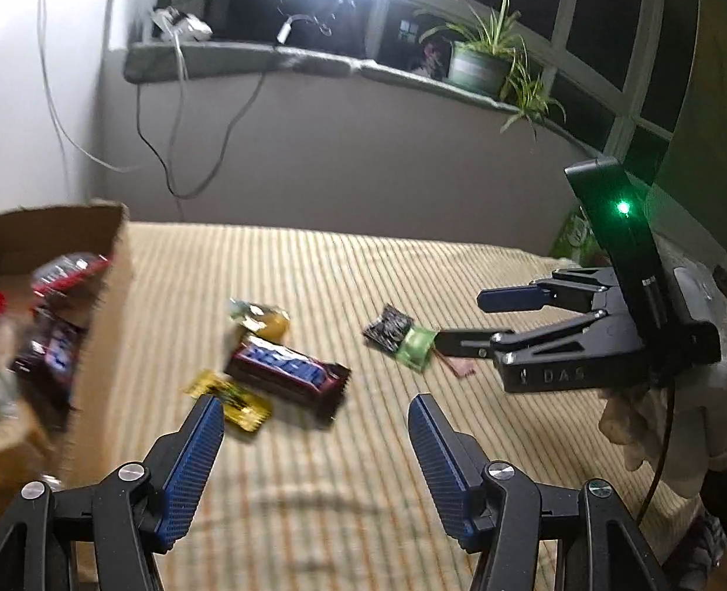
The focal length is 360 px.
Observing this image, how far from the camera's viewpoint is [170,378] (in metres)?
0.198

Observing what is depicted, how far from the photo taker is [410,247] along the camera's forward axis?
1.361ft

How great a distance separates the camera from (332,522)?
15.7cm

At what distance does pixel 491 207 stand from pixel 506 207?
48mm

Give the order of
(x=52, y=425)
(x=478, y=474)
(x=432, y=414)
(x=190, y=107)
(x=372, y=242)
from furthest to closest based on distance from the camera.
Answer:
(x=190, y=107) > (x=372, y=242) > (x=52, y=425) > (x=432, y=414) > (x=478, y=474)

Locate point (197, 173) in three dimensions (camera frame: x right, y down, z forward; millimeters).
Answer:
(-311, -239, 612)

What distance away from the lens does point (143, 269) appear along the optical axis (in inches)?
10.64

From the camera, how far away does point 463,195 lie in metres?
0.804

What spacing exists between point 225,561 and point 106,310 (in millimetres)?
145

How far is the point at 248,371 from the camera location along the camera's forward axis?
208 millimetres

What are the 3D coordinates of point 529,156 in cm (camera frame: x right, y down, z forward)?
(41.8, -33.9, 77.6)

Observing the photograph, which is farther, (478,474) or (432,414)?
(432,414)

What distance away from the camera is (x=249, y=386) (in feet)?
0.694

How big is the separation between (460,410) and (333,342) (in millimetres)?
107

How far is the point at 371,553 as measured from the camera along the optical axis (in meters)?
0.147

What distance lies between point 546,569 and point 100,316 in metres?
0.294

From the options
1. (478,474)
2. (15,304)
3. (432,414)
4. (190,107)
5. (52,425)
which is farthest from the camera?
(190,107)

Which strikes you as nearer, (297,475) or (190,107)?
(297,475)

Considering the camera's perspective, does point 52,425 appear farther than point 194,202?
No

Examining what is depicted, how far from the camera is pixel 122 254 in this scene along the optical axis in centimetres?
20.3

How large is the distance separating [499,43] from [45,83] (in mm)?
874

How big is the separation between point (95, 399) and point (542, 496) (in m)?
0.184

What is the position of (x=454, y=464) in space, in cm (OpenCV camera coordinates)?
(2.3, 4.1, 8.0)
